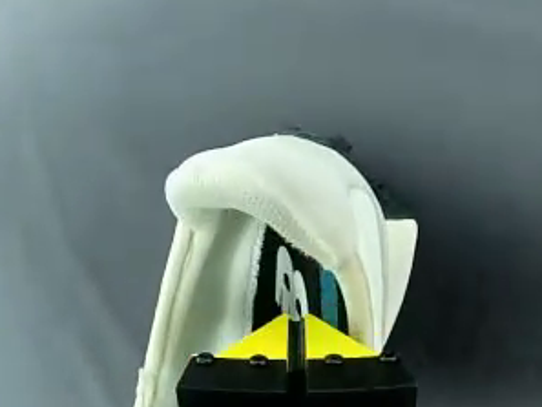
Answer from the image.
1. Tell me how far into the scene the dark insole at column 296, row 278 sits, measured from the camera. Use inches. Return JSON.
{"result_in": 5.4}
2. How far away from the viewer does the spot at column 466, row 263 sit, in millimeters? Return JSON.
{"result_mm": 174}
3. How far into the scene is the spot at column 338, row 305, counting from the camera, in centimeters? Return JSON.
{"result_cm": 12.0}
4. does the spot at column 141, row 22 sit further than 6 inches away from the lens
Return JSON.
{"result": true}
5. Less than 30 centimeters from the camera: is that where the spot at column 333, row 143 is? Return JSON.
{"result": true}
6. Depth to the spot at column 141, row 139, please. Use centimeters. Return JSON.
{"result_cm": 24.0}
